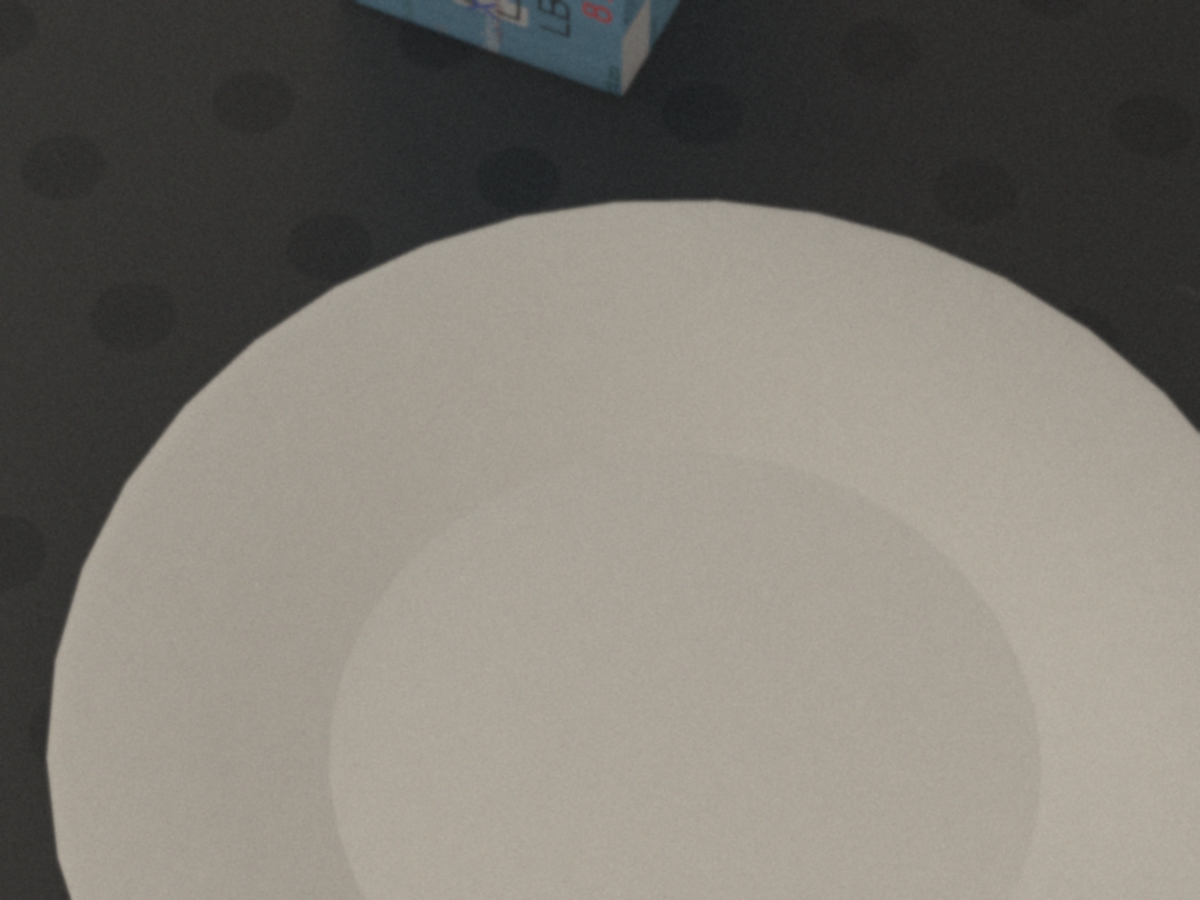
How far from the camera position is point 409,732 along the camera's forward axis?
0.561 meters

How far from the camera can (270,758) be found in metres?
0.553

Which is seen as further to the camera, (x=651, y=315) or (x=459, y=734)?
(x=651, y=315)

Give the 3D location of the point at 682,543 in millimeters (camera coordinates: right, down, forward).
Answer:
(15, 17, 583)

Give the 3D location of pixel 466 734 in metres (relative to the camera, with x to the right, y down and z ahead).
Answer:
(-0.024, 0.051, 0.560)

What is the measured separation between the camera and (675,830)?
550 mm

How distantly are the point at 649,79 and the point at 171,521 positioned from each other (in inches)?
5.89

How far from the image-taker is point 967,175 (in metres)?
0.637

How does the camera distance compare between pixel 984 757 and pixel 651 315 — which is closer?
pixel 984 757

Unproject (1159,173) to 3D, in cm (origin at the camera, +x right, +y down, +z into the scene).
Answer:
(11.3, -5.6, 63.8)

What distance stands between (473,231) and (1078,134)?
130mm

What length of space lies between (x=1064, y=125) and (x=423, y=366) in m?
0.147

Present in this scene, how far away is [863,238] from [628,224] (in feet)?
0.148

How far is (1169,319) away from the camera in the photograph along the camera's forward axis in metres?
0.618

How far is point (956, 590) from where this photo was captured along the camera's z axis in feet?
1.896

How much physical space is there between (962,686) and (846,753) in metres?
0.025

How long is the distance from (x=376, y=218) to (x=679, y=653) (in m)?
0.118

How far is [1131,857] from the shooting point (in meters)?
0.541

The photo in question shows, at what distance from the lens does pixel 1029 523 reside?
58.0 cm

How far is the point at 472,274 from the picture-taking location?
0.600 metres
